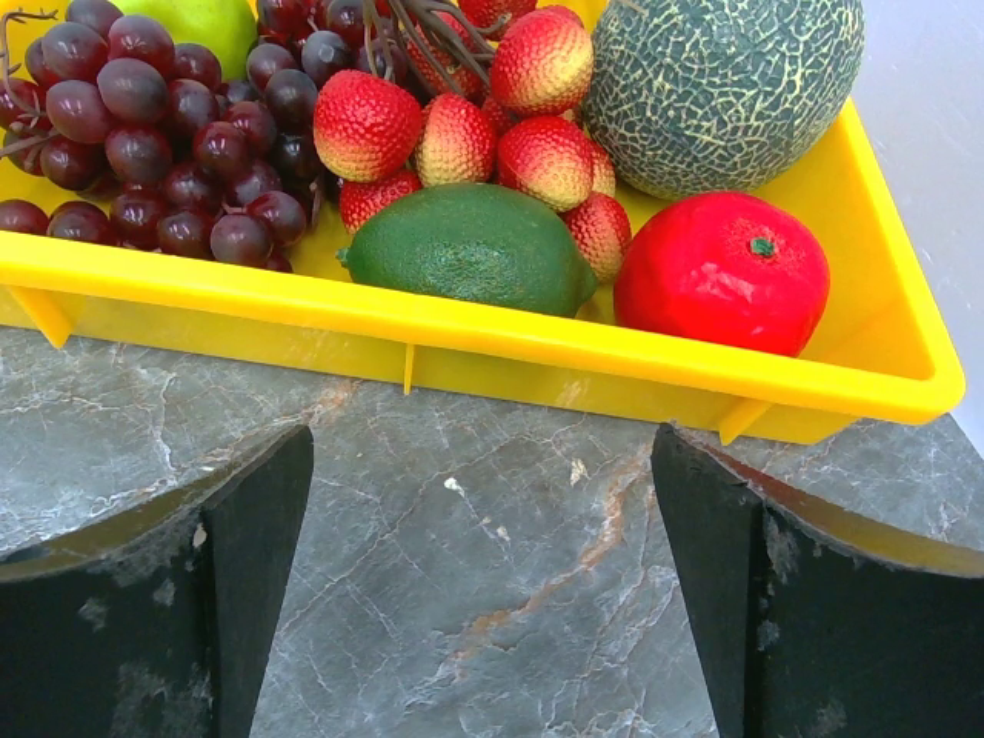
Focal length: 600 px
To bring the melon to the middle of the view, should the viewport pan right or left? right
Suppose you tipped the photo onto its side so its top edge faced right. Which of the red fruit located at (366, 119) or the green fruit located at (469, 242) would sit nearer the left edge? the green fruit
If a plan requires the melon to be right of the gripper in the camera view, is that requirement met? yes
